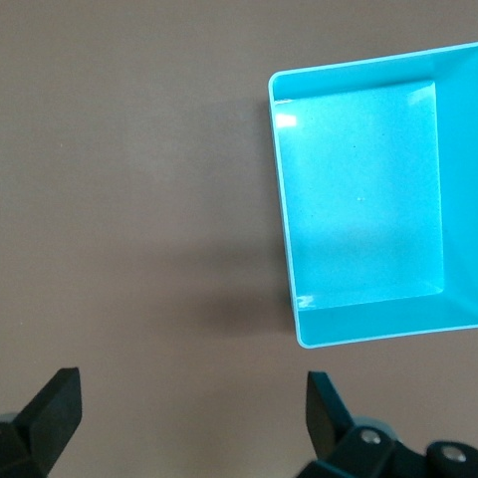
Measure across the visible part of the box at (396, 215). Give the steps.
True size: about 31.8 cm
Edges: (378, 59), (411, 334)
Apparent size = sqrt((411 - 378)^2 + (334 - 59)^2) = 277 px
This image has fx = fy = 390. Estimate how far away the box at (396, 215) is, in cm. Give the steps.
Depth = focal length * true size / apparent size = 390 * 31.8 / 277 = 44.8 cm
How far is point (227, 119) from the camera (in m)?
0.520
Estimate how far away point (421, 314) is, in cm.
49.8
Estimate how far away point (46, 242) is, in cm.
55.3
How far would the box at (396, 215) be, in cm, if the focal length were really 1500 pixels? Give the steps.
Depth = focal length * true size / apparent size = 1500 * 31.8 / 277 = 172.2 cm
